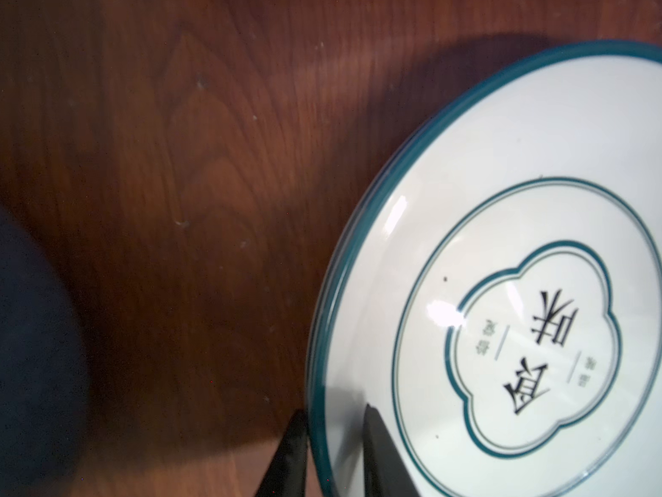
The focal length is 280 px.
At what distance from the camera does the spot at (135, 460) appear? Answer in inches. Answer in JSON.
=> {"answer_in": 4.0}
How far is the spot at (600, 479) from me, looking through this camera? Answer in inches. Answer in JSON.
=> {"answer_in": 5.0}
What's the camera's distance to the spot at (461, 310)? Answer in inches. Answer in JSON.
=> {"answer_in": 4.2}
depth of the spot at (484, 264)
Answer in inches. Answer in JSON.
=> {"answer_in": 4.2}
